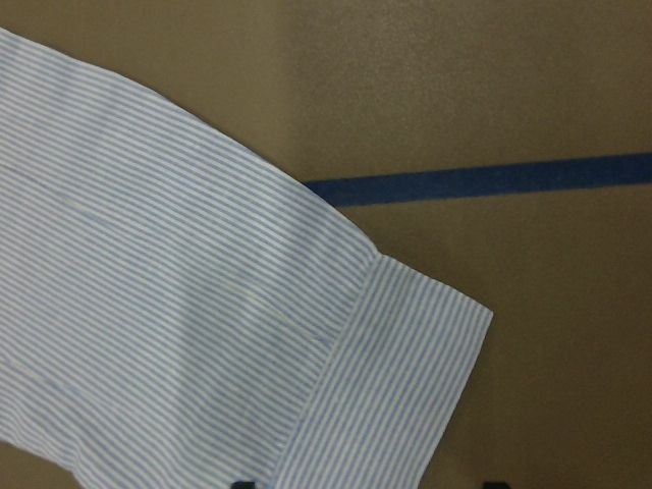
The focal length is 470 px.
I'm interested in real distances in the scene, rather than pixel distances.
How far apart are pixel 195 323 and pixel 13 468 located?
9.3cm

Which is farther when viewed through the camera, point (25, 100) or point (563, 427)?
point (25, 100)

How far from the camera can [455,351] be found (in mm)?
157

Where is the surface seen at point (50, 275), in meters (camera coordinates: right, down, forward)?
(-0.108, 0.013, 0.184)

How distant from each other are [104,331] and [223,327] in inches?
1.88

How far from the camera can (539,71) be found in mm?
159

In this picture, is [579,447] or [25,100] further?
[25,100]

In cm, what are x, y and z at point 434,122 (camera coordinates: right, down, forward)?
(3.7, -4.2, 16.3)

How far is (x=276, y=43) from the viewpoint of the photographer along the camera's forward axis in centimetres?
17.5

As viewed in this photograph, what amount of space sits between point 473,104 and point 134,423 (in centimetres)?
16.6

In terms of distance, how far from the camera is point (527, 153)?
0.517ft

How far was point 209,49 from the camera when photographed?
0.179 metres

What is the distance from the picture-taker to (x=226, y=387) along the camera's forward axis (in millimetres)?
169

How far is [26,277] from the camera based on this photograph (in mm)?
185

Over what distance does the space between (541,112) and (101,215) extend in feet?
0.537

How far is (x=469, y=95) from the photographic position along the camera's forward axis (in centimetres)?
16.2

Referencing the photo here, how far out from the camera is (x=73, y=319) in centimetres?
18.1

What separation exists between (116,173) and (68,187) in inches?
0.83

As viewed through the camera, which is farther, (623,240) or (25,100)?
(25,100)

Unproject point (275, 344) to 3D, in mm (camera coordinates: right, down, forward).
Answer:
(-18, 36, 167)
